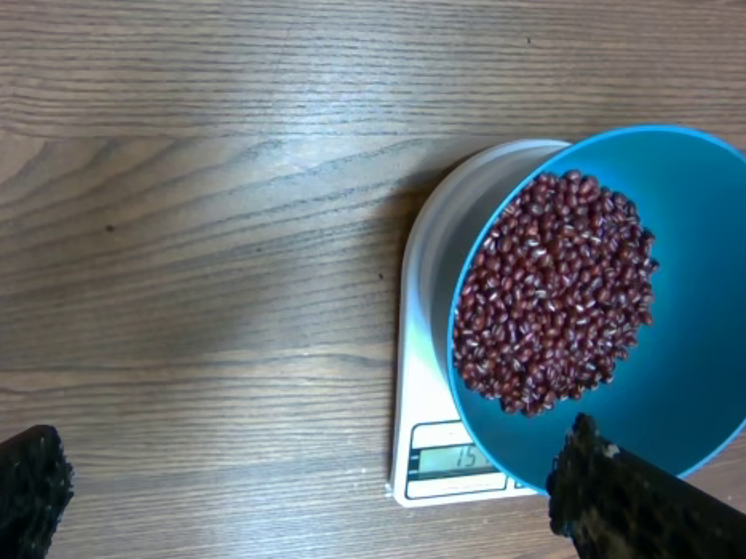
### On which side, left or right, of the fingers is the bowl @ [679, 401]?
right

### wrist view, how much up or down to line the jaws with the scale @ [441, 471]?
down by 17.8 cm

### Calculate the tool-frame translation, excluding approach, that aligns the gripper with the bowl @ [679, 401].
right by 18.5 cm / down by 10.4 cm

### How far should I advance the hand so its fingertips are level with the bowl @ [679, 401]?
13.8 cm

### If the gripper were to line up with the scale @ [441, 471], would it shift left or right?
right

